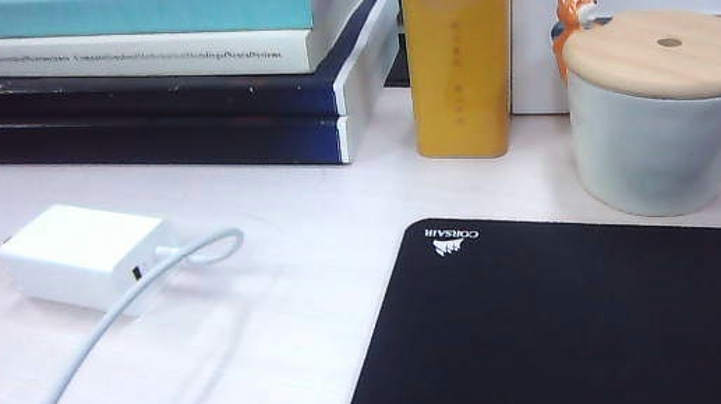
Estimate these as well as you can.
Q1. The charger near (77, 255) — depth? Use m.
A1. 0.295 meters

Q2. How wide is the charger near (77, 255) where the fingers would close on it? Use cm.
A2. 4.9 centimeters

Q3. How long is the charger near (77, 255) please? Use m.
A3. 0.071 meters

